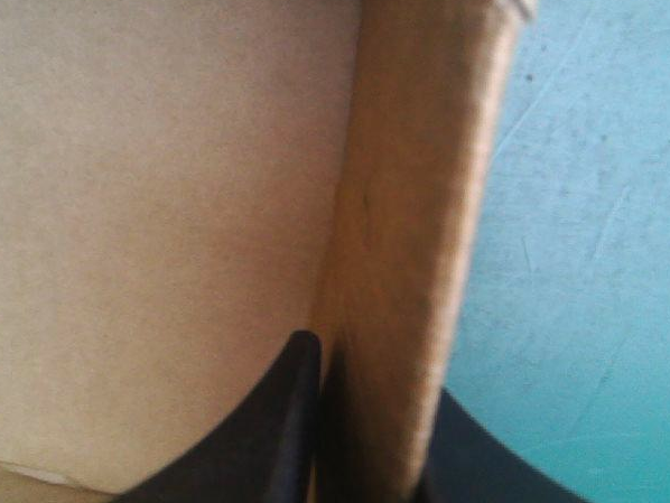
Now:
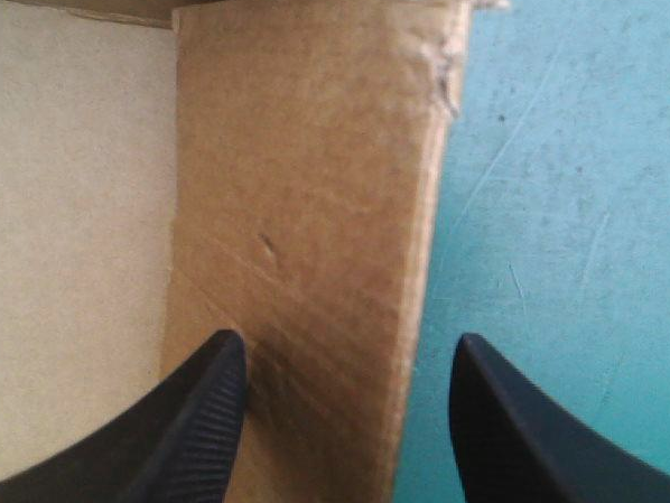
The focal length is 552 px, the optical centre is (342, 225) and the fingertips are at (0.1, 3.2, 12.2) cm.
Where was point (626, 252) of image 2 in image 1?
[642, 228]
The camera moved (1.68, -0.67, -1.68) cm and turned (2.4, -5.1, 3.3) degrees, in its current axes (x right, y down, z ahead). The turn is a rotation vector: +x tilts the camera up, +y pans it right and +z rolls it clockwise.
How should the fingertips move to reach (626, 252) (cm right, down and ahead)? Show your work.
Match in image 1: (642, 228)
Lens distortion: small
Corrected for the turn = (642, 228) rotated by (-2.4, 5.1, -3.3) degrees = (710, 232)
Parallax in x = 710 - 626 = 84 px
Pixels from centre = 710 - 342 = 368 px
Depth = (focal length × move right - pixels from centre × move ahead) / parallax = (552 × 1.68 - 368 × (-1.68)) / 84 = (927.36 - (-618.24)) / 84 = 1545.6 / 84 = 18.4 cm
Right of the camera = (x - centre x) × depth / focal length = (626 - 342) × 18.4 / 552 = 9.5 cm
Down from the camera = (y - centre y) × depth / focal length = (252 - 225) × 18.4 / 552 = 0.9 cm
Offset = (right, down, depth) - fingertips = (9.5, 0.9, 18.4) - (0.1, 3.2, 12.2) = (9.4, -2.3, 6.2) cm
Between the fingers? no
